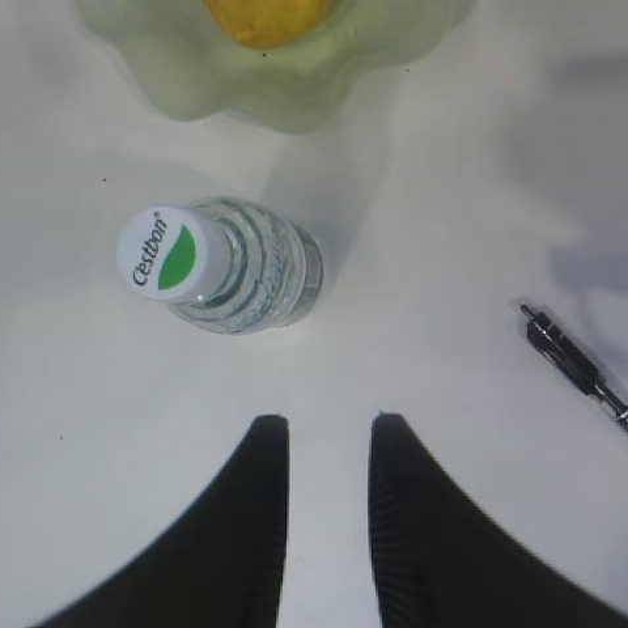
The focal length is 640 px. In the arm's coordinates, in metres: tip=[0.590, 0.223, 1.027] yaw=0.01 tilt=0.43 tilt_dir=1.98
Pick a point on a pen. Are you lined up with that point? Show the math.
Pen: pixel (546, 336)
Where the gripper would land: (399, 361)
Error right in the picture ~ 0.079 m
Error up in the picture ~ 0.016 m
Picture right, in the arm's axes = (cos(yaw), sin(yaw)) = (cos(0.01), sin(0.01)) = (1.000, 0.010)
Picture up, in the arm's axes = (-sin(yaw), cos(yaw)) = (-0.010, 1.000)
Move = error right * picture right + error up * picture up = 0.079 * (1.000, 0.010) + 0.016 * (-0.010, 1.000) = (0.079, 0.017) m
New position = tip + move = (0.590, 0.223) + (0.079, 0.017) = (0.669, 0.240) m
Distance to move = sqrt(0.079**2 + 0.017**2) = 0.081 m
Lined up (within 0.02 m)? 0.081 >= 0.02, so no
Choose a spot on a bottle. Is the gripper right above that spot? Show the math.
Bottle: pixel (232, 268)
Where the gripper would land: (399, 361)
Error right in the picture ~ -0.049 m
Error up in the picture ~ 0.043 m
Picture right, in the arm's axes = (cos(yaw), sin(yaw)) = (cos(0.01), sin(0.01)) = (1.000, 0.010)
Picture up, in the arm's axes = (-sin(yaw), cos(yaw)) = (-0.010, 1.000)
Move = error right * picture right + error up * picture up = -0.049 * (1.000, 0.010) + 0.043 * (-0.010, 1.000) = (-0.049, 0.043) m
New position = tip + move = (0.590, 0.223) + (-0.049, 0.043) = (0.541, 0.266) m
Distance to move = sqrt((-0.049)**2 + 0.043**2) = 0.065 m
Lined up (within 0.02 m)? 0.065 >= 0.02, so no
